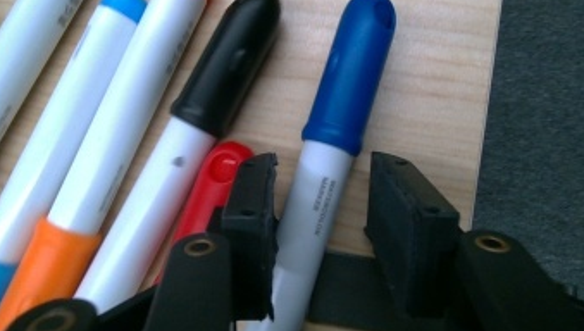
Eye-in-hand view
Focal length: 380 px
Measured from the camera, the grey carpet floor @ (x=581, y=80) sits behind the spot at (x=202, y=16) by 60.7 centimetres.
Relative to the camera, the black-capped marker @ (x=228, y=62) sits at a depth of 10.6 centimetres.
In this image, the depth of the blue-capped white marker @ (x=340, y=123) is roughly 10.2 centimetres.
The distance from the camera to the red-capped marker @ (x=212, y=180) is 9.8 centimetres.
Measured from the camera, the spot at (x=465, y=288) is 6.6 centimetres away.
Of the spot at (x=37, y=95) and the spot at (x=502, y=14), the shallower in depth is the spot at (x=37, y=95).
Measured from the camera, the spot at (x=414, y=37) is 11.6 centimetres away.
